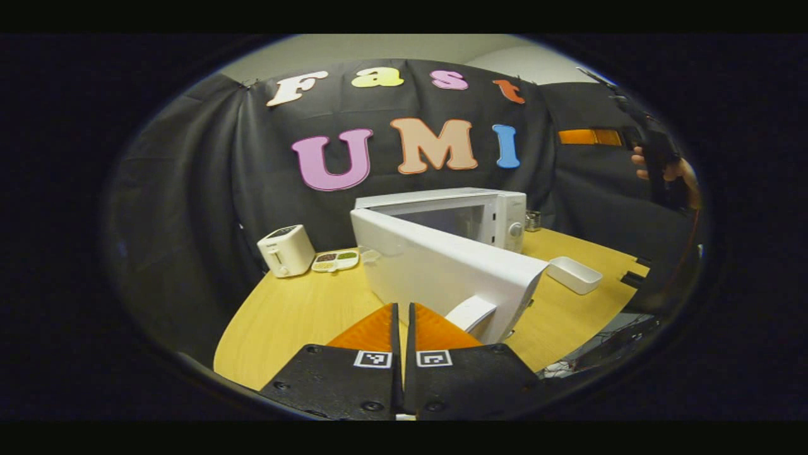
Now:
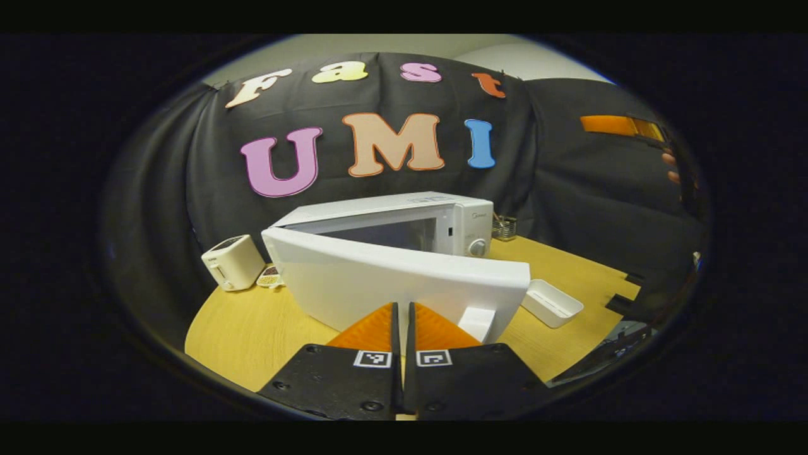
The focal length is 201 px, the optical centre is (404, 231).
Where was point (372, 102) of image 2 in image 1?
[413, 108]
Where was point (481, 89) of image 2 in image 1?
[503, 95]
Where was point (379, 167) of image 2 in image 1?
[423, 165]
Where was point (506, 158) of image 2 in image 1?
[529, 159]
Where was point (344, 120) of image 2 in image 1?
[392, 123]
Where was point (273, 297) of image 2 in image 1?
[331, 280]
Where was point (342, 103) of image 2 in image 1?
[387, 107]
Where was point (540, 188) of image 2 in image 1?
[559, 185]
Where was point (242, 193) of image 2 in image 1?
[294, 186]
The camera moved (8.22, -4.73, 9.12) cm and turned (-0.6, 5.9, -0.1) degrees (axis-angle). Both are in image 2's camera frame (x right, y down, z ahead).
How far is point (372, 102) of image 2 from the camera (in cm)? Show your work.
Same point in image 1: (413, 108)
Lens distortion: too large to triangulate
Estimated depth ≈ 55.9 cm
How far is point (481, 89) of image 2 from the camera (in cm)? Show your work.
Same point in image 1: (503, 95)
Lens distortion: too large to triangulate
Estimated depth ≈ 63.4 cm
